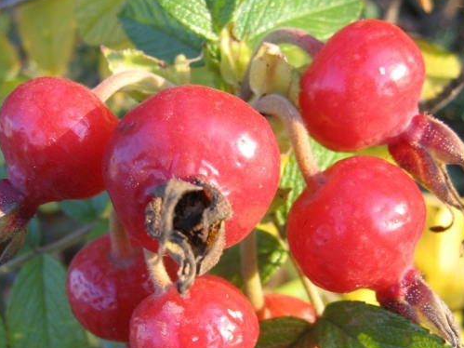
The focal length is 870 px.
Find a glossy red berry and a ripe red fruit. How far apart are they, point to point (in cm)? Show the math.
Glossy red berry: at (191, 155), depth ~ 11.8 cm
Ripe red fruit: at (385, 109), depth ~ 13.7 cm
Gap in the image plane ~ 3.2 cm
Depth gap = 13.7 - 11.8 = 1.9 cm
Distance = sqrt(gap in the image plane**2 + depth gap**2) = sqrt(3.2**2 + 1.9**2) = 3.7 cm
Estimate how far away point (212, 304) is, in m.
0.129
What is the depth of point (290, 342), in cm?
15.9
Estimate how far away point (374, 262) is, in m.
0.130
